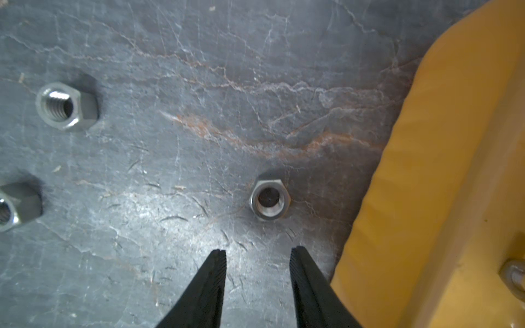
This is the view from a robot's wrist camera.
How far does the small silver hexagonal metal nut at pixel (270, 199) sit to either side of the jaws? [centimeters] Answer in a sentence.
I'd say 0.7 centimeters to the right.
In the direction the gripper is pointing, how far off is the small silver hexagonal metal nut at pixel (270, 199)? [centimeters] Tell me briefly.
3.6 centimeters.
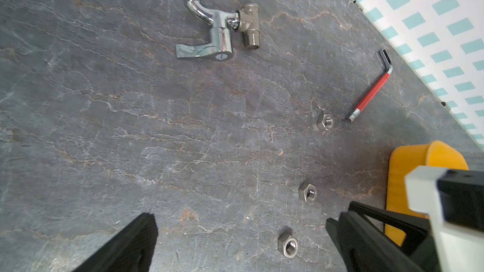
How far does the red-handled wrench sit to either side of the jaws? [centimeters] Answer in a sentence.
I'd say 28.6 centimeters to the right.
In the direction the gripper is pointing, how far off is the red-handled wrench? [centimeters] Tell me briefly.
31.6 centimeters.
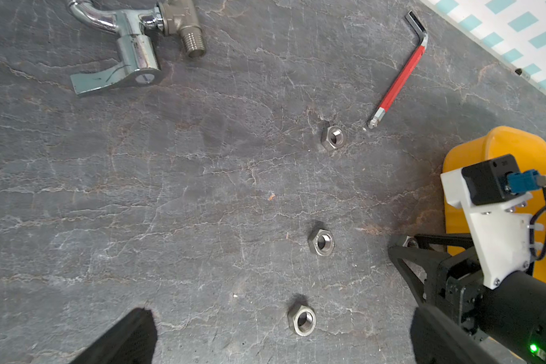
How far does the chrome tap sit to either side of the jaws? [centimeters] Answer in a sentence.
I'd say 9.1 centimeters to the left.
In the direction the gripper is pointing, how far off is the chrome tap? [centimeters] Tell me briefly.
20.2 centimeters.
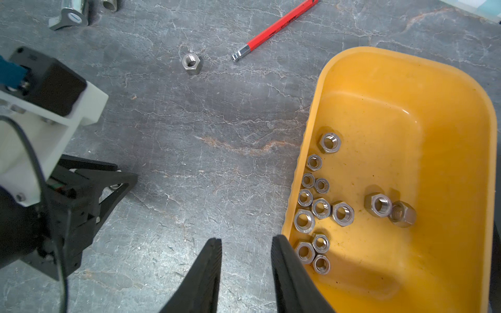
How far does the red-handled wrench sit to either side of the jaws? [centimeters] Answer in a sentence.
I'd say 3.1 centimeters to the right.
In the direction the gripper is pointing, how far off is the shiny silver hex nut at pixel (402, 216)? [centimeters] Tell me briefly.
8.0 centimeters.
